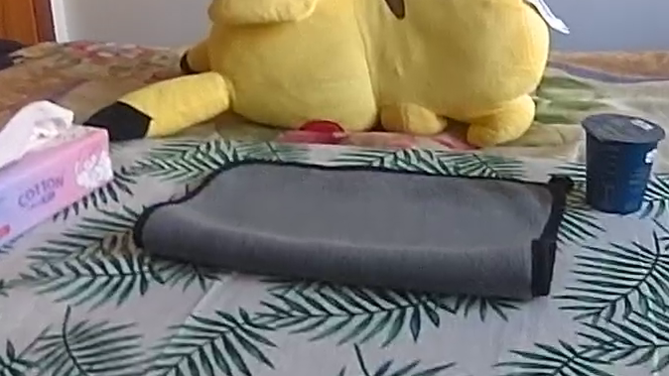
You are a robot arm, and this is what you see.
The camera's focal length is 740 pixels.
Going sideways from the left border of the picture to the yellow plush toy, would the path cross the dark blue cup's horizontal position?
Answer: no
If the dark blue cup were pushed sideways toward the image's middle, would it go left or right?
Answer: left
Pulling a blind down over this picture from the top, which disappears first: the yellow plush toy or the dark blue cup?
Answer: the yellow plush toy
